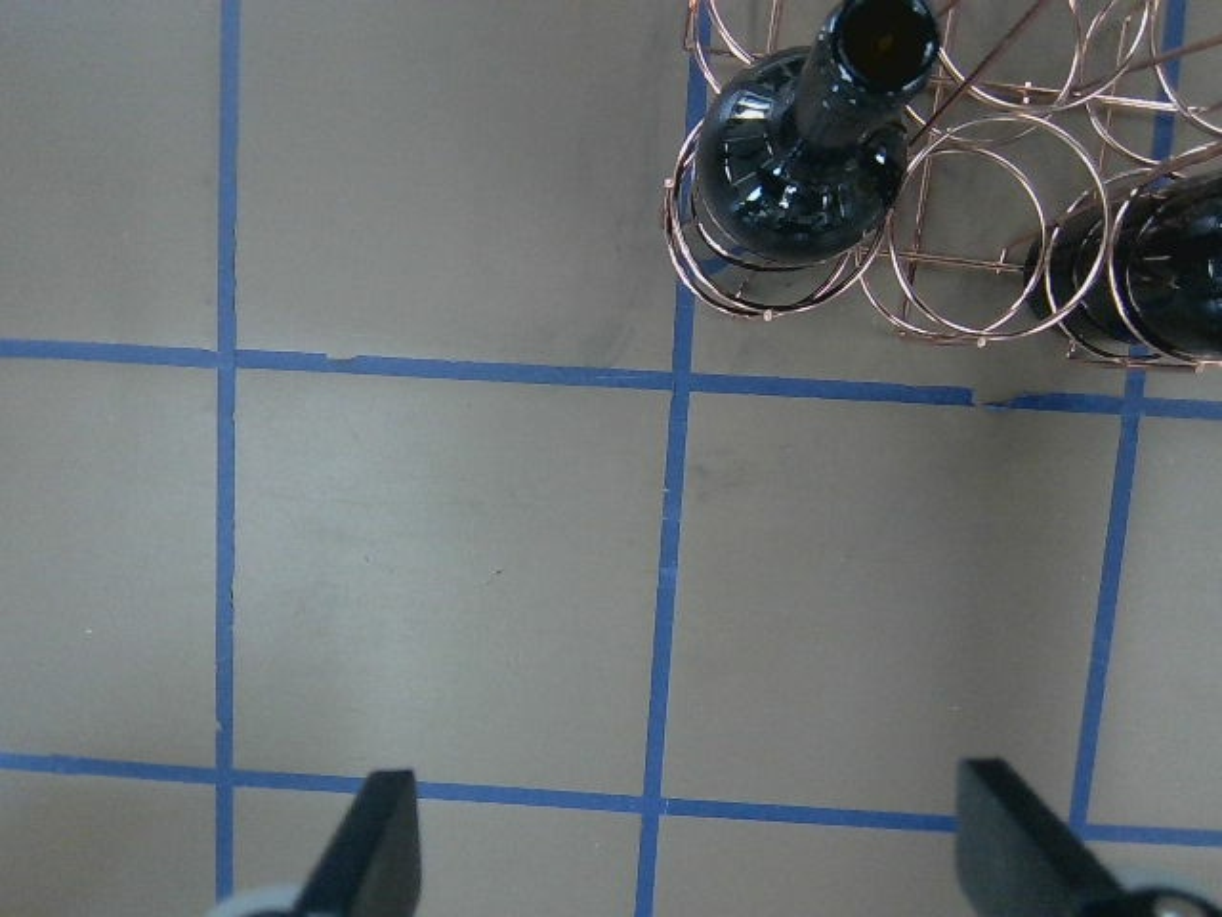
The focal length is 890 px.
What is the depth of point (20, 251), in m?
0.475
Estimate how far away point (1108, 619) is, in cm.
48.0
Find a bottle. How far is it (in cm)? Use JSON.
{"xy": [804, 138], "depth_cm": 25.6}
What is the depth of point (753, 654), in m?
0.488
